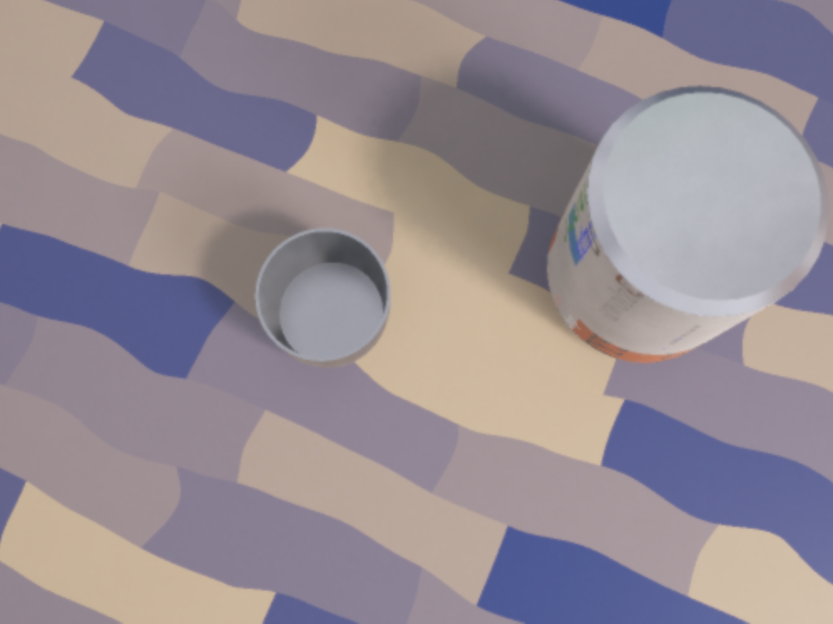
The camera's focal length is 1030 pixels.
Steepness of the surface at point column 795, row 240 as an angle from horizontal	0 deg
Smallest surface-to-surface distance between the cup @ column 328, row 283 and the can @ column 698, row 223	6.3 centimeters
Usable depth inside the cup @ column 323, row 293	3.8 centimeters
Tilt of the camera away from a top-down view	11 deg
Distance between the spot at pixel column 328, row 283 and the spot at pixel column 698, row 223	16.1 centimeters
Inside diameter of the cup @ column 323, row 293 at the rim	4.7 centimeters
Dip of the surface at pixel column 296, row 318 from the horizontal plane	0 deg
